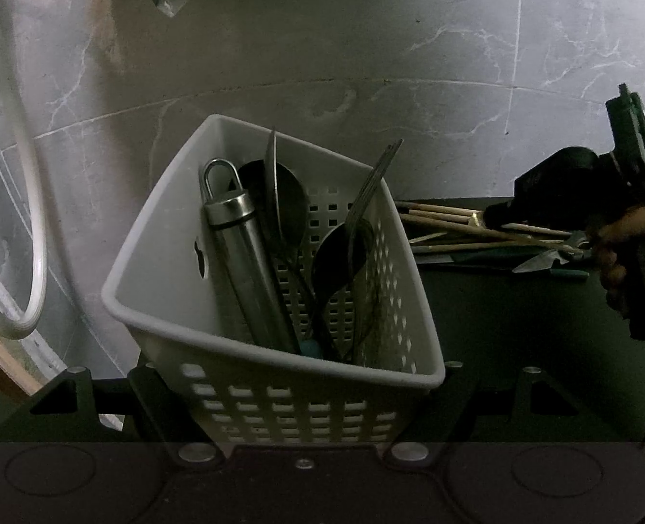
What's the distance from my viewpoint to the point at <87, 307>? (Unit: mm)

482

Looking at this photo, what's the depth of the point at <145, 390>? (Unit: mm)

81

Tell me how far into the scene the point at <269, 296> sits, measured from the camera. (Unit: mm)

143

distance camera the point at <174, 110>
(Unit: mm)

314

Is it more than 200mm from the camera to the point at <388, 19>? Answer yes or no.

yes

